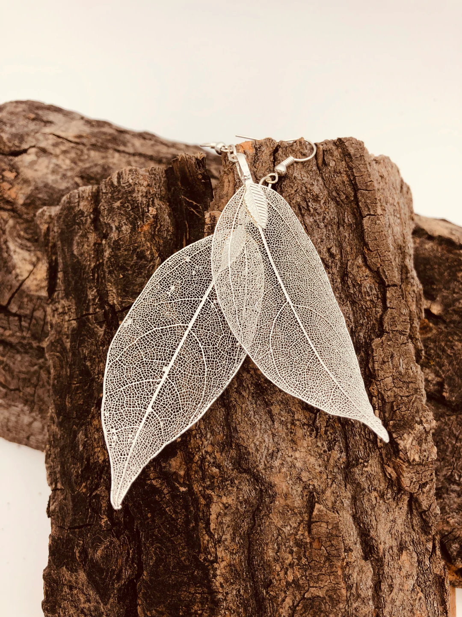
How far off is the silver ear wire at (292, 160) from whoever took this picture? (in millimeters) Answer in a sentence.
The camera is separated from the silver ear wire at (292, 160) by 124 mm.
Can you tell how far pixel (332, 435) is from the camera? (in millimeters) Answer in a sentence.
Pixel (332, 435) has a depth from the camera of 109 mm.
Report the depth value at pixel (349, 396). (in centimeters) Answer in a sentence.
The range from the camera to pixel (349, 396) is 10.2 cm.
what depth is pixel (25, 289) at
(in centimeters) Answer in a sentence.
Pixel (25, 289) lies at roughly 15.5 cm from the camera.
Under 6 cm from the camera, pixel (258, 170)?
no
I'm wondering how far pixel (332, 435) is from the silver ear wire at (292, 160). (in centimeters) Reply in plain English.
Straight-line distance, the silver ear wire at (292, 160) to pixel (332, 435): 5.8 cm.
